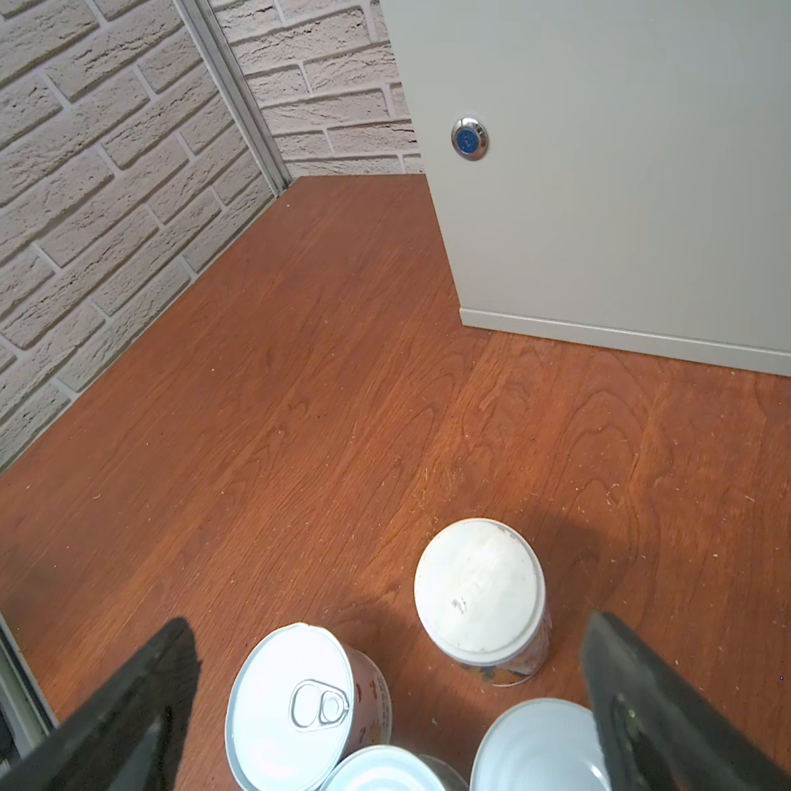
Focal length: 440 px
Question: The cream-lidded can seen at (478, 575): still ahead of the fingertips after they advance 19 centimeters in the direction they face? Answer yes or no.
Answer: No.

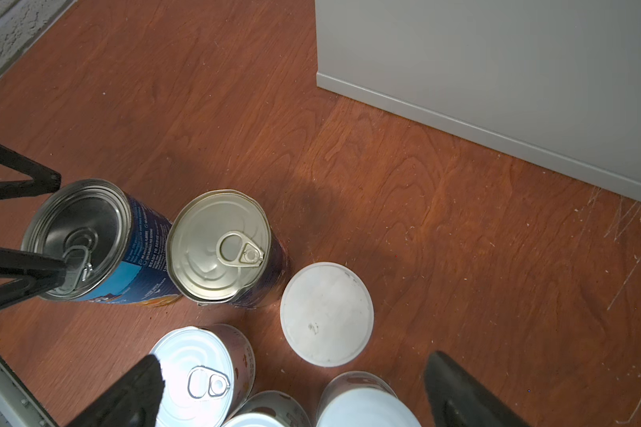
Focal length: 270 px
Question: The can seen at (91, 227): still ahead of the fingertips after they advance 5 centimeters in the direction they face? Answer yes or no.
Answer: Yes.

